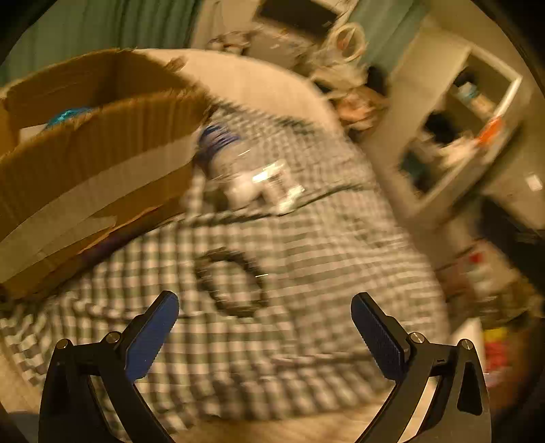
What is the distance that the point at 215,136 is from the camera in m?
0.252

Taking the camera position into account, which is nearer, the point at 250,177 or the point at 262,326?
the point at 262,326

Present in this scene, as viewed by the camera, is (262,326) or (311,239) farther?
(311,239)

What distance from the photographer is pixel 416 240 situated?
156.7 centimetres

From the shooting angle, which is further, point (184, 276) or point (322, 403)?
point (184, 276)

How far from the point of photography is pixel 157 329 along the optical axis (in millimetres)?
78

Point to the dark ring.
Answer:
(232,283)

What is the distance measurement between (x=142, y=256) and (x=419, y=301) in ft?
1.093

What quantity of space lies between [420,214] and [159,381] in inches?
90.56

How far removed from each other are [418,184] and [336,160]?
2179mm

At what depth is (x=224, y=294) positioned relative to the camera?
19.8 centimetres

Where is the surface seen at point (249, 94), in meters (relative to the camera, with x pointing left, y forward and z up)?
(0.035, 0.398, 0.314)

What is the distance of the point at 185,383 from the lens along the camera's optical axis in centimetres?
13.3

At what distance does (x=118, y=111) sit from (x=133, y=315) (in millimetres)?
157

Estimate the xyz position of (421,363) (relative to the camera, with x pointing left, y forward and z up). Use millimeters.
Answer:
(-55, 47, -45)

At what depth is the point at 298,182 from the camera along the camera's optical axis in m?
0.318

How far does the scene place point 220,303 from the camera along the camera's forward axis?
190 millimetres

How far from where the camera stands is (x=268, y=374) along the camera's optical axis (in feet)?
0.515
